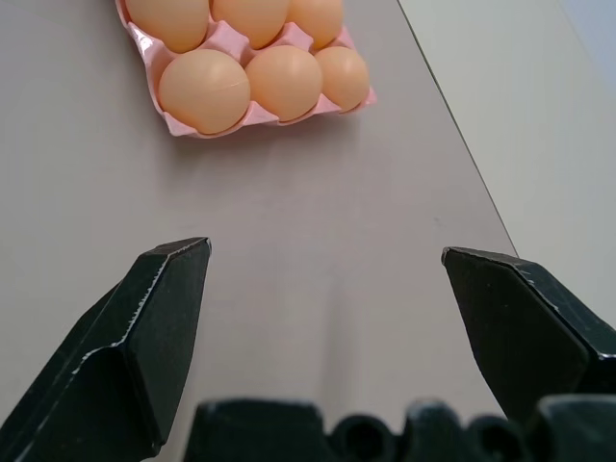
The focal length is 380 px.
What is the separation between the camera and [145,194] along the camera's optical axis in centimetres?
17.9

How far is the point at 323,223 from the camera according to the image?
21.8 centimetres

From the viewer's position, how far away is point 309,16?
8.82 inches

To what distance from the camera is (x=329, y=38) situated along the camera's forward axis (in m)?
0.24

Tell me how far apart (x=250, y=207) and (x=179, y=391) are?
0.431ft

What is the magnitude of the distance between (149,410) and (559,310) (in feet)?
0.23

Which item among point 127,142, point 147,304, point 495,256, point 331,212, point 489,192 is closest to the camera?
point 147,304

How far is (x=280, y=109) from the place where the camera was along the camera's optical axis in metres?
0.20

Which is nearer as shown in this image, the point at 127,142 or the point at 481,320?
the point at 481,320

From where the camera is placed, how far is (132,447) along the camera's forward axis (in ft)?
0.21

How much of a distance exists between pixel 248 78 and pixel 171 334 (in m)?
0.16

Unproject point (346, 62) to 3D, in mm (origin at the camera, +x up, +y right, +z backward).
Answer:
(98, 25, -220)

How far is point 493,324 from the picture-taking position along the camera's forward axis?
80mm

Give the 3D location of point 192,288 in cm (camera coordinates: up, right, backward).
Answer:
(-1.3, -2.5, -8.8)

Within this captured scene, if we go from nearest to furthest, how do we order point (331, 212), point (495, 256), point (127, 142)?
point (495, 256), point (127, 142), point (331, 212)

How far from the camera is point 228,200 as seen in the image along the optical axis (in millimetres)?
196

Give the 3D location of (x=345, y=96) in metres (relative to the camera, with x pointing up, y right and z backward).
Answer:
(0.078, 0.025, -0.223)

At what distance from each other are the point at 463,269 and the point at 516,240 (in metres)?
0.26

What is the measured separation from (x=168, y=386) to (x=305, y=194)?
159mm

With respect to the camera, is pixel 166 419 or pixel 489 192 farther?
pixel 489 192

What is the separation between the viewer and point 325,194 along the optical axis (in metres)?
0.23

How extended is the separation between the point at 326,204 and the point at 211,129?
0.257 ft

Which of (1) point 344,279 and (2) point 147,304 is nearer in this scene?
(2) point 147,304
